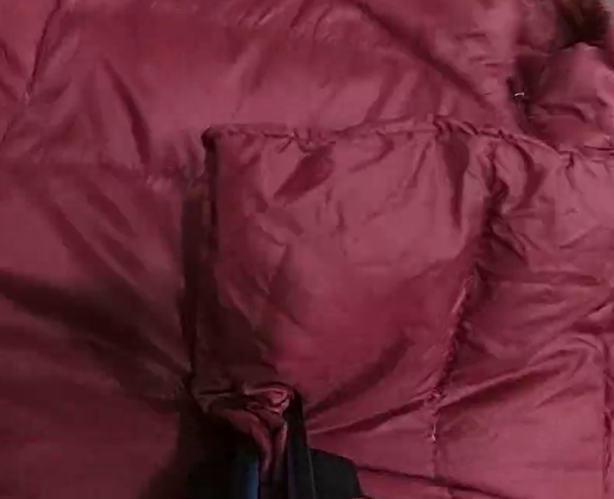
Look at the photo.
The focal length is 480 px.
please estimate depth for the spot at (x=572, y=404)
(Unit: cm) Round it. 13 centimetres
please estimate depth for the spot at (x=333, y=298)
(Unit: cm) Round it. 12 centimetres
please estimate depth for the spot at (x=159, y=410)
(Unit: cm) Round it. 10 centimetres
please estimate depth for the spot at (x=377, y=364)
(Unit: cm) Round it. 12 centimetres
please estimate depth for the spot at (x=136, y=299)
(Unit: cm) Round it. 11 centimetres
please estimate depth for the spot at (x=608, y=152)
(Unit: cm) Round it. 16 centimetres
